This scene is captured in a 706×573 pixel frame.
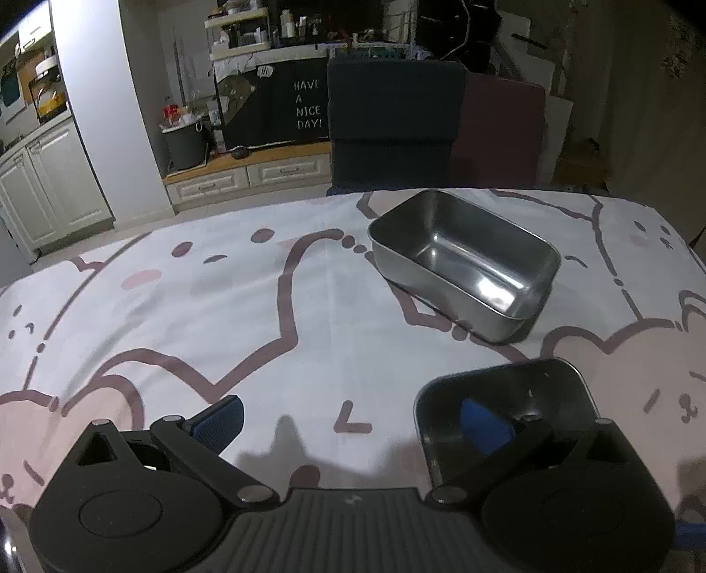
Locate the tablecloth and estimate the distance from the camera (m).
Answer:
[221, 309], 0.256 m

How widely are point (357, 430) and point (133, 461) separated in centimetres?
14.5

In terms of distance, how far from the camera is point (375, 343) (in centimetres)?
23.4

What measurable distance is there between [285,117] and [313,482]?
1887mm

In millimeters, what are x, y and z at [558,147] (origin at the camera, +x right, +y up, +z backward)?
(1490, 1260, -1785)

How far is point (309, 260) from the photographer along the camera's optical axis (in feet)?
0.948

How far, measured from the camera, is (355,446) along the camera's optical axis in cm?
18.8

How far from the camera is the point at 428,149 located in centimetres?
90.3

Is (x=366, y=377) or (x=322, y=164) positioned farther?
(x=322, y=164)

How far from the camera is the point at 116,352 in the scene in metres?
0.231

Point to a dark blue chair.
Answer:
(393, 128)

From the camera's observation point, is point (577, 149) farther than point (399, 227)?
Yes

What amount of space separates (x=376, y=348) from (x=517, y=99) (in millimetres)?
1914

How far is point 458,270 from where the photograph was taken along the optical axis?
28.1 cm

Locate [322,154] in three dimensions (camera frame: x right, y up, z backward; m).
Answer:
(-0.168, 0.959, -1.711)

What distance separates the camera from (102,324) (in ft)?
0.819

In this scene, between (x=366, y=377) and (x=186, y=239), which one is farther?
(x=186, y=239)

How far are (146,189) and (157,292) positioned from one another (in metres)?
1.876

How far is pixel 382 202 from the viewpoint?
1.129 feet

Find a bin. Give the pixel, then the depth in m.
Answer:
(185, 146), 1.514 m
